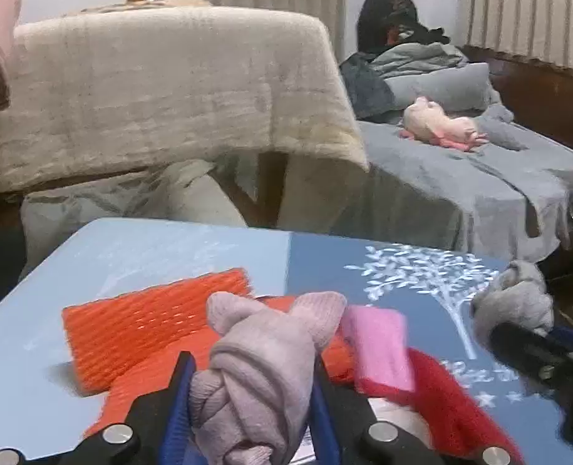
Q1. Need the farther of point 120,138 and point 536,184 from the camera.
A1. Point 536,184 is farther.

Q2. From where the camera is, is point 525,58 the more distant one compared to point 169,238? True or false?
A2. True.

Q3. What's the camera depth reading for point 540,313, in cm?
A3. It's 14.5 cm away.

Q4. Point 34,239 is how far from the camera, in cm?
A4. Point 34,239 sits about 137.3 cm away.

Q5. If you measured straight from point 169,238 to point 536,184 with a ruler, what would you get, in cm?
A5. I get 115.3 cm.

